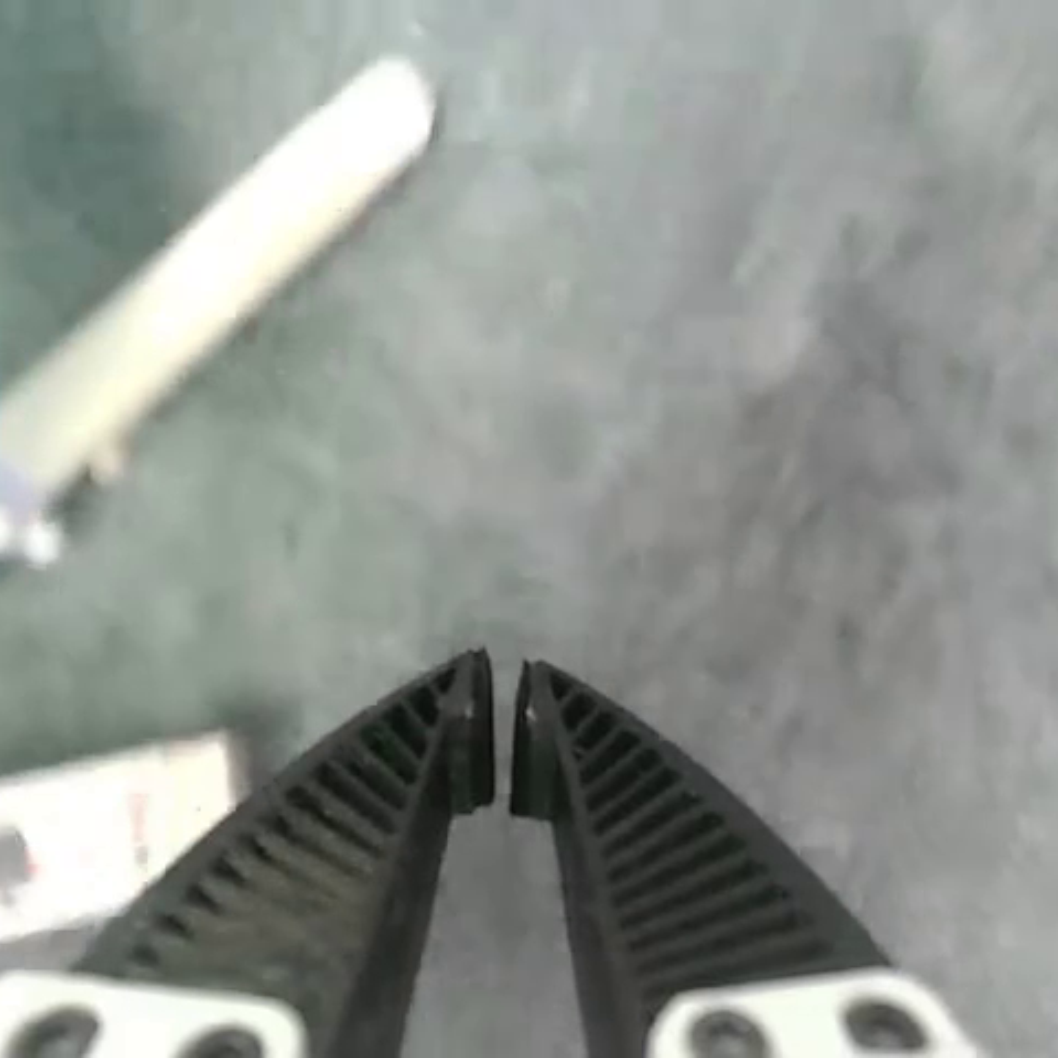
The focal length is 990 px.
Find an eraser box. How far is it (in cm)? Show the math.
Pixel: (25, 849)
Opposite edges: (25, 775), (58, 926)
Size in pixels = sqrt((58 - 25)^2 + (926 - 775)^2) = 155 px
Real size: about 1.7 cm
Depth = focal length * real size / size in pixels = 990 * 1.7 / 155 = 10.9 cm
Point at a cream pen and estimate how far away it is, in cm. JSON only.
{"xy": [210, 252], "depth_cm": 13.0}
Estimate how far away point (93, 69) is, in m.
0.132
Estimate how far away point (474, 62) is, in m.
0.141
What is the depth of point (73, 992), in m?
0.073
